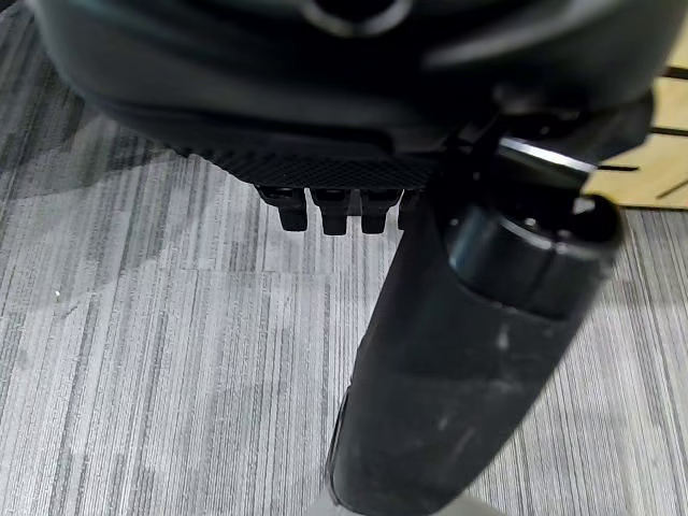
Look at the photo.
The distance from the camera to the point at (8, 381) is 20 in.
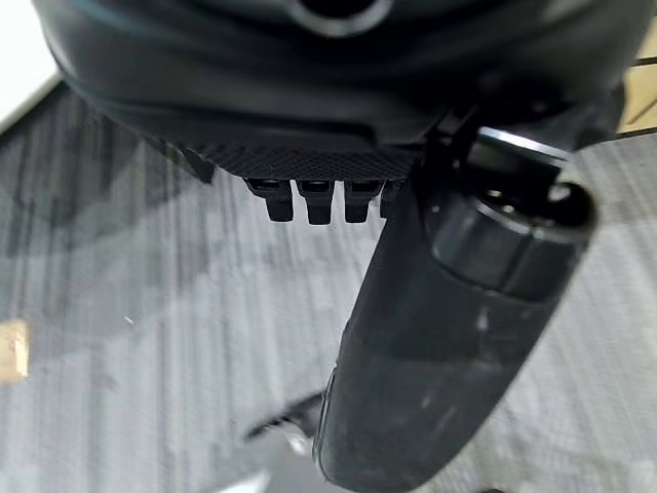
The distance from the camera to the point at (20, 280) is 26 in.
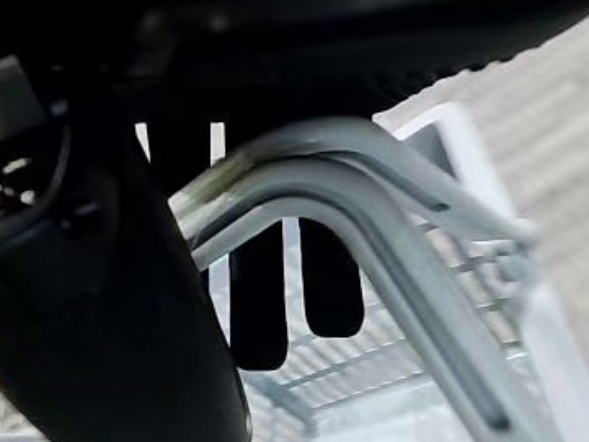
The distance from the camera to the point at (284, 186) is 3 in.
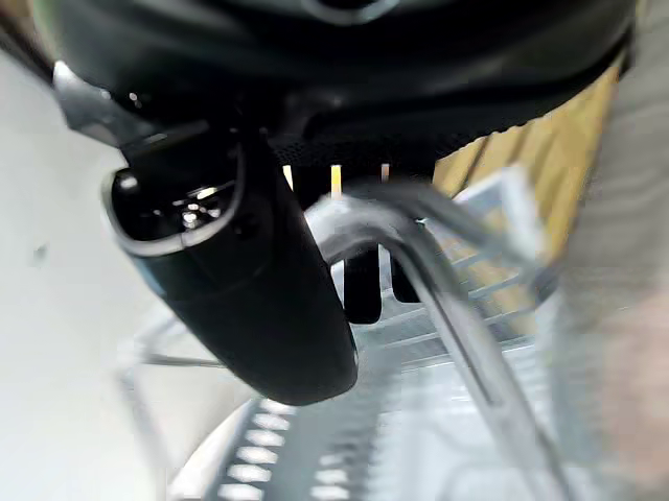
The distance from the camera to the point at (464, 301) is 3 in.
